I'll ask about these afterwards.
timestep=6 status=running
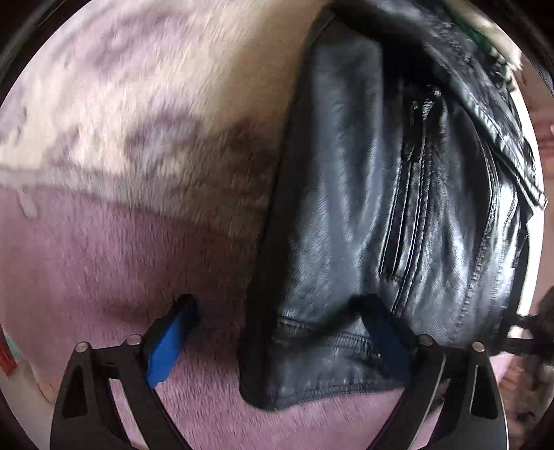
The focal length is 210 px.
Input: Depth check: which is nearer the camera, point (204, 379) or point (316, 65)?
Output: Point (316, 65)
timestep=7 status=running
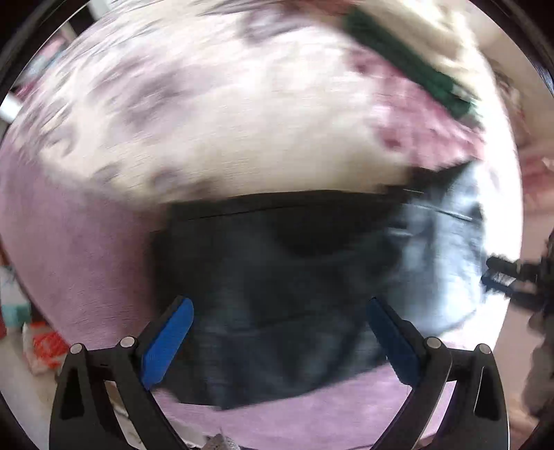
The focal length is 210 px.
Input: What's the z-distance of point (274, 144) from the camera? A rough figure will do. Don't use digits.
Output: Twenty-two centimetres
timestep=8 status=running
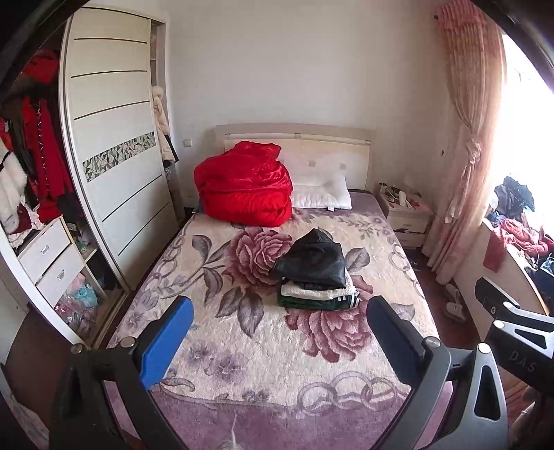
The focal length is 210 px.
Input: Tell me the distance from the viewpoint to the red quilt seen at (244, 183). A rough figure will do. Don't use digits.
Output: One hundred nineteen centimetres
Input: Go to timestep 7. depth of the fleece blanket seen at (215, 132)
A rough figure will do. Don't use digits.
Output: Twenty-one centimetres
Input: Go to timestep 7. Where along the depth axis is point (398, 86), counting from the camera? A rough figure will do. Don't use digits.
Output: Twenty-five centimetres
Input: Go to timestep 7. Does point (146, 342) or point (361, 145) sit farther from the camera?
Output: Point (361, 145)
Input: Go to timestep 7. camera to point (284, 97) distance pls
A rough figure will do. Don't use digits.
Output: Twenty-three centimetres
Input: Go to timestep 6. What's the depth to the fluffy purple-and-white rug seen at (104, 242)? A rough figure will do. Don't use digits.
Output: Twelve centimetres
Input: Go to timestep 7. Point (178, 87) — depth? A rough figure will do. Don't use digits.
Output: Twenty-one centimetres
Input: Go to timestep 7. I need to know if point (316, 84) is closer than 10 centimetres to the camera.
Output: No
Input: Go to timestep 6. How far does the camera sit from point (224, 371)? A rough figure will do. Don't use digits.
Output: Fourteen centimetres
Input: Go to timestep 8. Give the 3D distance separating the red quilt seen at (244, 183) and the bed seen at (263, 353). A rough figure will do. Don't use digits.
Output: Ninety centimetres
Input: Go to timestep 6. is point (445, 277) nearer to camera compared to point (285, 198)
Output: No
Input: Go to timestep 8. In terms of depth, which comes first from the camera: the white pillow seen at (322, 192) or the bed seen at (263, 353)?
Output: The bed
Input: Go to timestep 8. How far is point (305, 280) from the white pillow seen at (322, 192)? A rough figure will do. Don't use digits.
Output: Eighty-seven centimetres
